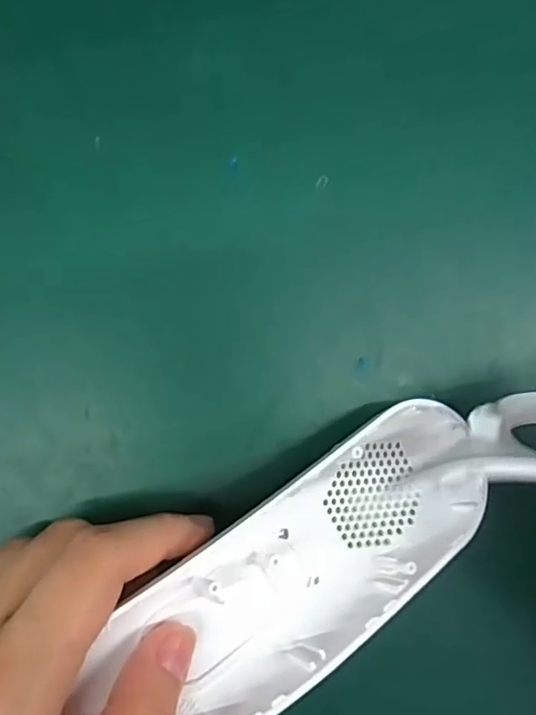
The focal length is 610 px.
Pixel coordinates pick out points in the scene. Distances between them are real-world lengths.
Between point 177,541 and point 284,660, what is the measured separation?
1.99 inches

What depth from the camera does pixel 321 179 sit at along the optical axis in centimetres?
39.6

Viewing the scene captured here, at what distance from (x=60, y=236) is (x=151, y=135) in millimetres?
85

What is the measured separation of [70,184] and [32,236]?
0.04 metres

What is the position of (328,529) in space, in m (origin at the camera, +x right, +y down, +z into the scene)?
(0.020, 0.058, 0.202)

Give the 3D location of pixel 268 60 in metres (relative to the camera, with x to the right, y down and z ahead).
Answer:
(-0.001, -0.179, 0.387)

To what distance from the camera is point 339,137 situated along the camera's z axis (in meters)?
0.39

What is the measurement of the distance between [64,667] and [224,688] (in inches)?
2.25

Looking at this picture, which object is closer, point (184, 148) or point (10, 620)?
point (10, 620)

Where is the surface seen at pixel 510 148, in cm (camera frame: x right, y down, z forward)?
(12.8, -10.9, 34.2)

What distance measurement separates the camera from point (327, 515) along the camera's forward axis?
7.97 inches

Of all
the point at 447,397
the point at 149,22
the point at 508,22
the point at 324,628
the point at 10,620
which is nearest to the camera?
the point at 10,620

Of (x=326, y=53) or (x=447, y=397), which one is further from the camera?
(x=326, y=53)

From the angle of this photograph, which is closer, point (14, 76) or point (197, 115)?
point (14, 76)

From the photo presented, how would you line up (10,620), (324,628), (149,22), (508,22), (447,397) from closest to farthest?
(10,620) < (324,628) < (447,397) < (508,22) < (149,22)

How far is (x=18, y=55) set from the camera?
0.34m

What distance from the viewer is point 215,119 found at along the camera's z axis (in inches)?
15.46

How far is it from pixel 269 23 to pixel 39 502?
31.6 centimetres

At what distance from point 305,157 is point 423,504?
0.830 feet

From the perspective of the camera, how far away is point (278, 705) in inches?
6.55

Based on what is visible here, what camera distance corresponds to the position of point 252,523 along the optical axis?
188 mm

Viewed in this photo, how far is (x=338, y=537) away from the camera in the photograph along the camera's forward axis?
7.99 inches

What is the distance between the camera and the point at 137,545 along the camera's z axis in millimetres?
163
